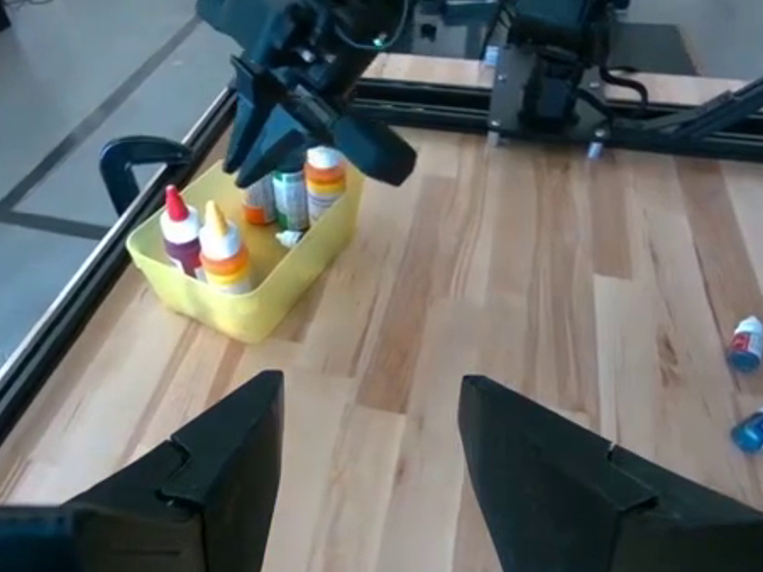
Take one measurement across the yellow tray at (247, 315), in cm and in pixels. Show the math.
True span ≈ 13.9 cm
Edge pixels: (195, 181), (311, 280)
Span in the image = √((311 - 195)² + (280 - 181)²) = 153 px
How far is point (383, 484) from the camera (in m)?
0.360
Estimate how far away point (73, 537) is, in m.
0.034
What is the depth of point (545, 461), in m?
0.073
